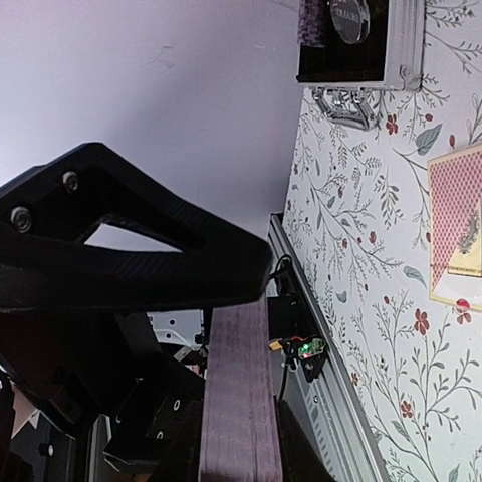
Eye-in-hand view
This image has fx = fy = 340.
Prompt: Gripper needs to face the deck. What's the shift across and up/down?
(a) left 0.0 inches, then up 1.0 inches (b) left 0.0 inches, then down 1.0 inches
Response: a

